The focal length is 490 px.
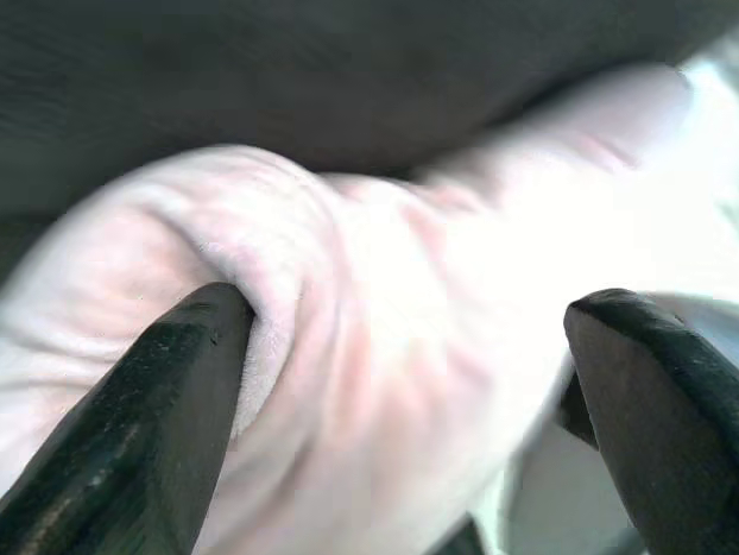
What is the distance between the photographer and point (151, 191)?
0.103 meters

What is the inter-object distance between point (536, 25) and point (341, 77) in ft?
0.222

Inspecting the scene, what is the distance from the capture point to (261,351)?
0.091 m

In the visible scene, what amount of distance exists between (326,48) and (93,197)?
64 mm

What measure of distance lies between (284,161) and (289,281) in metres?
0.053

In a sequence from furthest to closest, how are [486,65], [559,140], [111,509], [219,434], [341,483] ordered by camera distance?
1. [559,140]
2. [486,65]
3. [341,483]
4. [219,434]
5. [111,509]

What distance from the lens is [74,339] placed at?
93mm

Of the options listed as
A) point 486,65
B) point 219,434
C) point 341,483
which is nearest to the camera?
point 219,434

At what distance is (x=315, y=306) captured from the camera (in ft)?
0.335

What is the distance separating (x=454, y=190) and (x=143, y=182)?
116 millimetres

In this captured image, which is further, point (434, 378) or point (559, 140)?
point (559, 140)

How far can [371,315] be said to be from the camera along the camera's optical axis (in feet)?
0.419

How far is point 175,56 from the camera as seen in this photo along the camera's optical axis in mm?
99

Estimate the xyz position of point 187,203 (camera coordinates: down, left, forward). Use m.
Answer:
(-0.015, 0.038, 0.100)

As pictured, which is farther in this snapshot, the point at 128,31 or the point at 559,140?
the point at 559,140

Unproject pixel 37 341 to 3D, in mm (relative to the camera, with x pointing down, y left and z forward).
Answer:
(13, 65, 93)

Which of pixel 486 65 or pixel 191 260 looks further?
pixel 486 65

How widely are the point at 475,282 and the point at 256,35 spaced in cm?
9.9

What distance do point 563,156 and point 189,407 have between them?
8.05 inches

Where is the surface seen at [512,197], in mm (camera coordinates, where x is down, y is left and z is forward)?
(-32, -58, 192)

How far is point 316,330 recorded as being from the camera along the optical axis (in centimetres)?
10.2

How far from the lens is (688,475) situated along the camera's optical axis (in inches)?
2.49

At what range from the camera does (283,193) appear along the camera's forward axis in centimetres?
11.3
